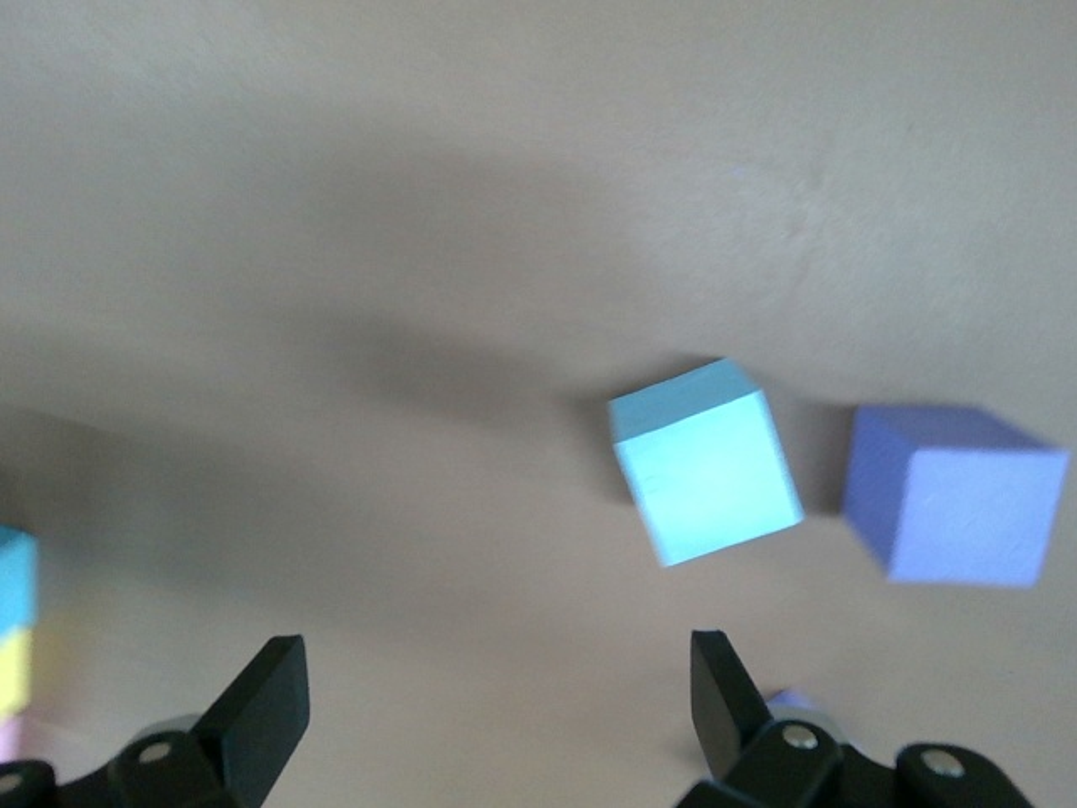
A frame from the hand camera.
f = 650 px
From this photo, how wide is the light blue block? 6.3 cm.
